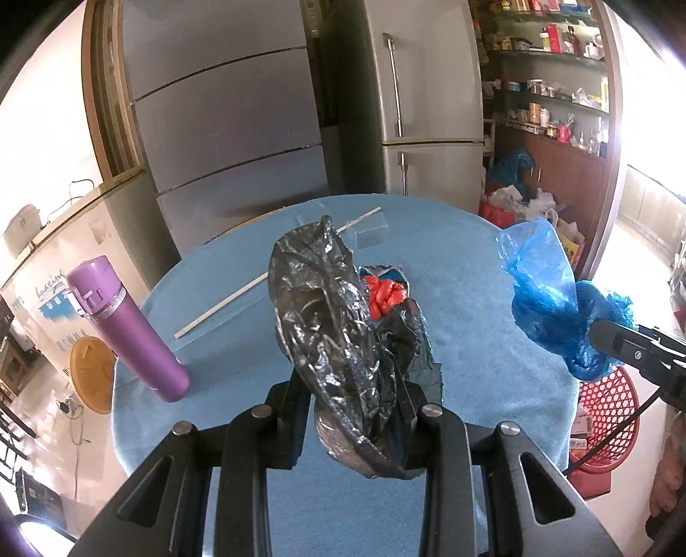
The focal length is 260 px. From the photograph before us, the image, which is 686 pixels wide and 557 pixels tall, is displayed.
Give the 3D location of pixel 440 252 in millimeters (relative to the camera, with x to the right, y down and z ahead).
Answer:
(200, -80, 501)

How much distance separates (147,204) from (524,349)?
1.429m

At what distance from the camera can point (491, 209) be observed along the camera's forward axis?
1.117 m

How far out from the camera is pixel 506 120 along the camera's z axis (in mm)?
1148

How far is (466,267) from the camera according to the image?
17.98 inches

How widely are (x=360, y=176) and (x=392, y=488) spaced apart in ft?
4.091

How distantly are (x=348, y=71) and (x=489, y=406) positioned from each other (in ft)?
4.122

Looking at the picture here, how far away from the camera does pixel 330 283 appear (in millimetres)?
88

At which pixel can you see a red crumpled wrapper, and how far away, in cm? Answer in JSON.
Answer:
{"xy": [385, 298], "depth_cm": 33.5}

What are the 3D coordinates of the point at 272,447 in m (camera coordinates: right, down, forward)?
(-0.020, 0.046, 0.066)

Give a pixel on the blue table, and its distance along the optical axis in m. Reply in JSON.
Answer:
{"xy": [493, 325], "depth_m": 0.344}

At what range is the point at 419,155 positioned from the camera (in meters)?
0.898

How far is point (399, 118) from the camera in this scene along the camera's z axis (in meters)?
0.786

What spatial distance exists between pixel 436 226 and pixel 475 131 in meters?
0.730

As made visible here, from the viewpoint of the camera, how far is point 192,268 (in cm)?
58.1

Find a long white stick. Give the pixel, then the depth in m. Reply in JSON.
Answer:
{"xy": [221, 305], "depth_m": 0.457}

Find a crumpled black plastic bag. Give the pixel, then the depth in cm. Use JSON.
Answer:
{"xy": [330, 325], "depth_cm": 8.3}

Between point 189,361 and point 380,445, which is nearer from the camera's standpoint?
point 380,445

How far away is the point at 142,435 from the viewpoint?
25.8 centimetres

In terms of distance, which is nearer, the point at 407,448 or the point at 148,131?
the point at 407,448

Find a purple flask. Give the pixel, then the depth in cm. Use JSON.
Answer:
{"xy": [124, 330], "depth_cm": 24.6}

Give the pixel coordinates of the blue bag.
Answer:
(552, 300)

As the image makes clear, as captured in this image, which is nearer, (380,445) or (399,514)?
(380,445)
